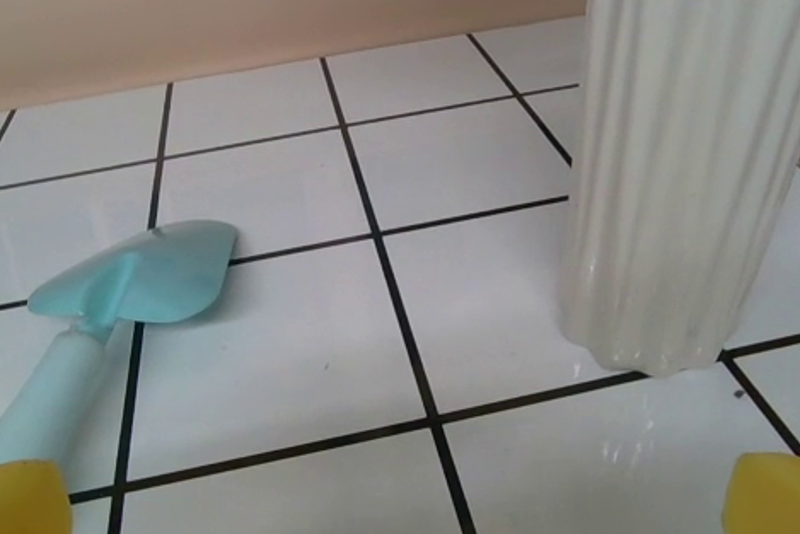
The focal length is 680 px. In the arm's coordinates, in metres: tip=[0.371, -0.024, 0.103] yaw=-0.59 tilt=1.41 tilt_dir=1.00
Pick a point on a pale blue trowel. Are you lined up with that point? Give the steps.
Pale blue trowel: at (118, 299)
Spot straight below the gripper: below the picture
Gap right in the picture ≈ -0.101 m
Gap up in the picture ≈ 0.125 m
Picture right, in the arm's axes = (cos(yaw), sin(yaw)) = (cos(-0.59), sin(-0.59)) = (0.831, -0.556)
Picture up, in the arm's axes = (-sin(yaw), cos(yaw)) = (0.556, 0.831)
Move = gap right × picture right + gap up × picture up = -0.101 × (0.831, -0.556) + 0.125 × (0.556, 0.831) = (-0.014, 0.160) m
Target = tip + move = (0.371, -0.024) + (-0.014, 0.160) = (0.357, 0.136) m
Distance to move = √((-0.014)² + 0.160²) = 0.161 m
Lined up (within 0.02 m)? 0.161 ≥ 0.02, so no
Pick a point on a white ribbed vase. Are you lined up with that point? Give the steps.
White ribbed vase: at (713, 86)
Spot straight below the gripper: below the picture
Gap right in the picture ≈ 0.078 m
Gap up in the picture ≈ 0.094 m
Picture right, in the arm's axes = (cos(yaw), sin(yaw)) = (cos(-0.59), sin(-0.59)) = (0.831, -0.556)
Picture up, in the arm's axes = (-sin(yaw), cos(yaw)) = (0.556, 0.831)
Move = gap right × picture right + gap up × picture up = 0.078 × (0.831, -0.556) + 0.094 × (0.556, 0.831) = (0.117, 0.035) m
Target = tip + move = (0.371, -0.024) + (0.117, 0.035) = (0.488, 0.011) m
Distance to move = √(0.117² + 0.035²) = 0.122 m
Lined up (within 0.02 m)? 0.122 ≥ 0.02, so no
